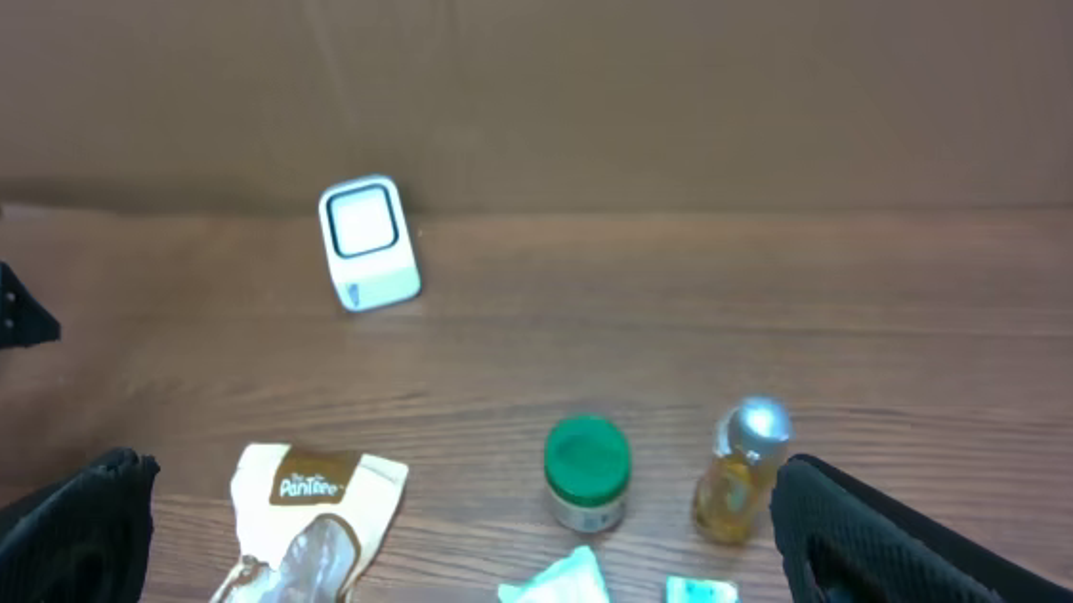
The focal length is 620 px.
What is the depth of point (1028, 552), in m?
0.455
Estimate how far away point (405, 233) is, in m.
0.674
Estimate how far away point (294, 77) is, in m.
0.667
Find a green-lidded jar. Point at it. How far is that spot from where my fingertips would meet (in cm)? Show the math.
Where the fingertips would meet: at (476, 484), depth ≈ 9.5 cm
Green-lidded jar: at (587, 457), depth ≈ 46.5 cm
Forward = object depth - fingertip depth = 46.5 - 9.5 = 37.0 cm
Right of the fingertips ≈ 8.2 cm
Down from the fingertips ≈ 11.5 cm
Total distance = √(forward² + right² + down²) = √(37.0² + 8.2² + 11.5²) = 39.6 cm
